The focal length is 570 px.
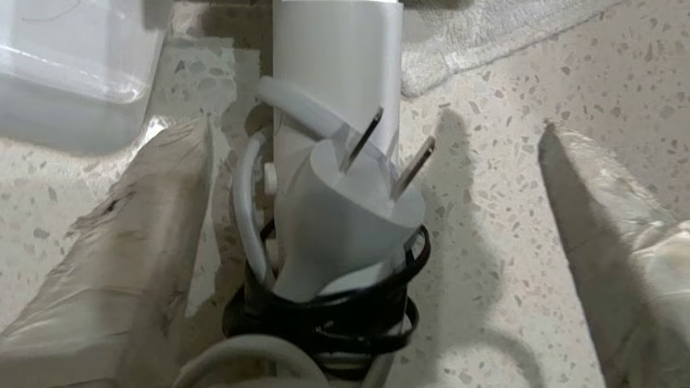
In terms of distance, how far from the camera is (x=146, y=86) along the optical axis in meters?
0.172

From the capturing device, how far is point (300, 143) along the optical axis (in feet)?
0.456

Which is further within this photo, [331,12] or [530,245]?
[530,245]

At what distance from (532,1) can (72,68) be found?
15.1 cm

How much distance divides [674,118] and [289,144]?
0.160 m

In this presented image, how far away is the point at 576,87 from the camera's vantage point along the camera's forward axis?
0.205 m

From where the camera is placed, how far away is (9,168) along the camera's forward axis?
0.166 metres

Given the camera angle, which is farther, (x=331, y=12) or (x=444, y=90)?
(x=444, y=90)

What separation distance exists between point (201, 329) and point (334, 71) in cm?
9.6

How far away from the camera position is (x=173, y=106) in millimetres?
174

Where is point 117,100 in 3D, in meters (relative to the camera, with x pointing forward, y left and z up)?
(0.170, 0.070, 0.029)

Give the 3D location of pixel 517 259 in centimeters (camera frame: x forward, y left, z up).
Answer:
(20.9, -6.2, -2.3)

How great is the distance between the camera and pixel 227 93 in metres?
0.178

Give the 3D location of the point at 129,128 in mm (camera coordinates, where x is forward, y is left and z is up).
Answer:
(172, 66, 20)

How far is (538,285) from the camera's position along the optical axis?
8.40 inches

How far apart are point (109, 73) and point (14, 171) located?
4.0 cm

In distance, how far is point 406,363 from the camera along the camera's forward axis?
205 millimetres

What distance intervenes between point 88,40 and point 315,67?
78mm

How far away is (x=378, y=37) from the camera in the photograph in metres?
0.136

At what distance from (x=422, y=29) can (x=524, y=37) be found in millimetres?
39
